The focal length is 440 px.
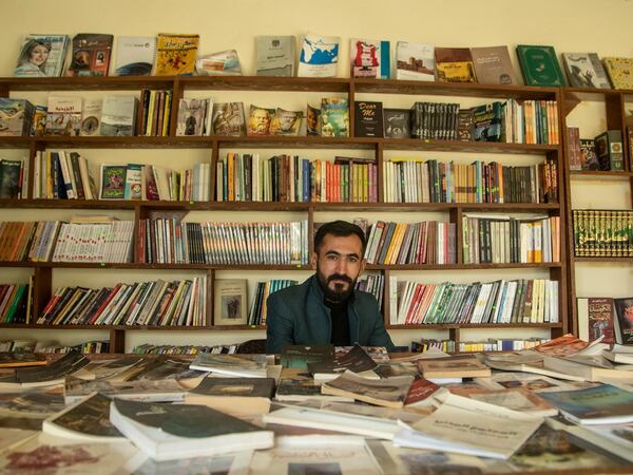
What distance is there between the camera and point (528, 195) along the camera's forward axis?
2.83 metres

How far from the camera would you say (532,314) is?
276 centimetres

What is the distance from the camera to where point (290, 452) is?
71cm

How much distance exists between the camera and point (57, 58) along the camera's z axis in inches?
115

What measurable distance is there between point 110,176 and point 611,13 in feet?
12.1

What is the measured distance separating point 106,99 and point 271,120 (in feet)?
3.57

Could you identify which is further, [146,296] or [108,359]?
[146,296]

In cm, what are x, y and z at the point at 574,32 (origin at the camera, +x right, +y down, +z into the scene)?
(186, -148, 314)

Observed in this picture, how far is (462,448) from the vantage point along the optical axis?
68 cm

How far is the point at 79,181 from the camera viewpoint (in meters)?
2.79

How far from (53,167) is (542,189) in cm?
311

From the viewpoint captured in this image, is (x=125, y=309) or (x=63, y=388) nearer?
(x=63, y=388)

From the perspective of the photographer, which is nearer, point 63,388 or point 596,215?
point 63,388

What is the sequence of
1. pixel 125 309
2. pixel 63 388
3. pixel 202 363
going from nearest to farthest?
1. pixel 63 388
2. pixel 202 363
3. pixel 125 309

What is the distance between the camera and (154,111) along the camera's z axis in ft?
9.32

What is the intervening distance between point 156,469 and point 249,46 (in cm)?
290

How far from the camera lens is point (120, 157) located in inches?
116

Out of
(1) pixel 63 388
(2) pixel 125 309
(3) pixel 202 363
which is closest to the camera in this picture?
(1) pixel 63 388

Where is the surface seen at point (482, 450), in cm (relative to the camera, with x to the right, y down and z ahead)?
(25, 33, 67)

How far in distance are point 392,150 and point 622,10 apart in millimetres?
2031

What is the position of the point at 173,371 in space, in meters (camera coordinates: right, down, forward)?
(-0.40, 0.38, 1.25)

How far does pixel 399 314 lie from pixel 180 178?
5.28 ft

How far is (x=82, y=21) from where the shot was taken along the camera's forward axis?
3.04 metres
